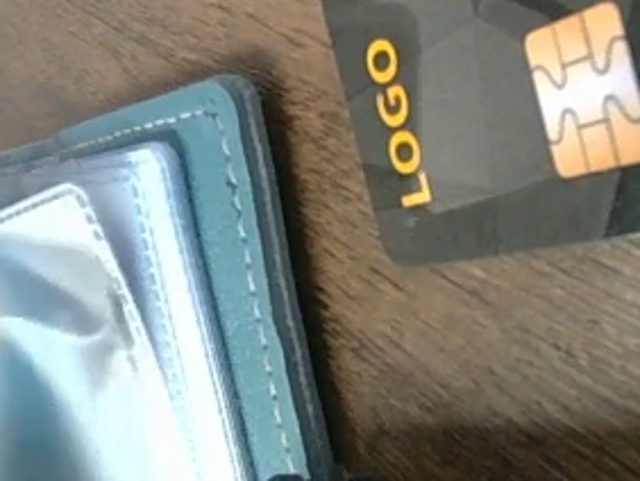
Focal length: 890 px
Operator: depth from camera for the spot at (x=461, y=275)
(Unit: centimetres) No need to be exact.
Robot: Looks like 8cm.
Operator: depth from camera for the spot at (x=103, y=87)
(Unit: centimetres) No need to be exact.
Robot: Looks like 13cm.
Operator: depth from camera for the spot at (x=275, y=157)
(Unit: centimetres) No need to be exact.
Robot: Looks like 10cm.
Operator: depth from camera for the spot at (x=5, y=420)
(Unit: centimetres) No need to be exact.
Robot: Looks like 14cm.
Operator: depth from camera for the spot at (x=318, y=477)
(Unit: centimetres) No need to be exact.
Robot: Looks like 10cm.
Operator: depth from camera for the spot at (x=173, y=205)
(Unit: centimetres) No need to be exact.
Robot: Looks like 10cm.
